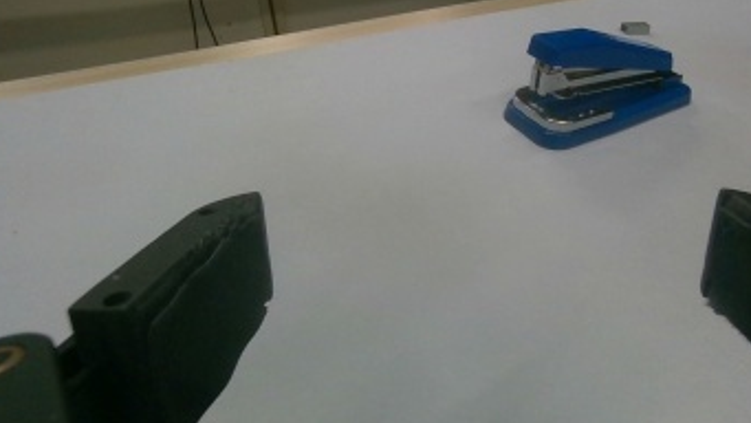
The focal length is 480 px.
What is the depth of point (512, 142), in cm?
29.6
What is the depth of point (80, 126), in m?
0.304
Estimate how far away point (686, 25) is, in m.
0.469
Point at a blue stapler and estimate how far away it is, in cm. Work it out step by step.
Location: (604, 84)
Opposite edges: (506, 108), (666, 51)
Apparent span = sqrt((666 - 506)^2 + (108 - 51)^2) = 170 px
Physical span ≈ 11.4 cm
Distance = focal length * physical span / apparent span = 480 * 11.4 / 170 = 32.2 cm
